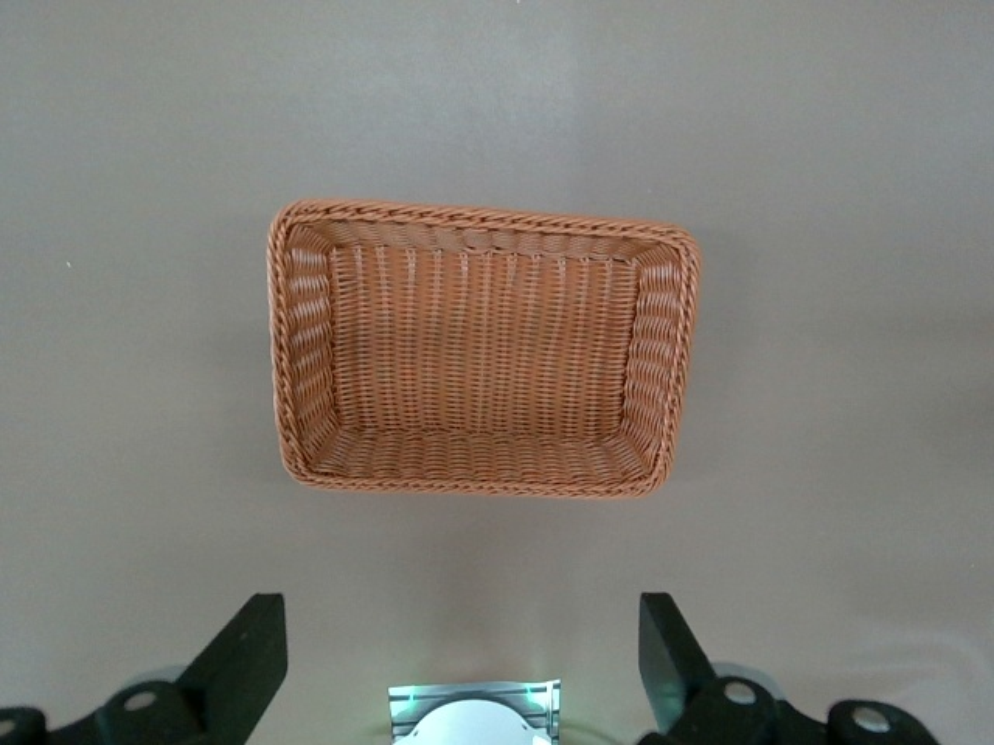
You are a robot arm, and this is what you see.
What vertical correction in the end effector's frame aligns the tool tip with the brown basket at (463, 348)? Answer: 56 mm up
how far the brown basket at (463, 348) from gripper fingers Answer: around 400 mm
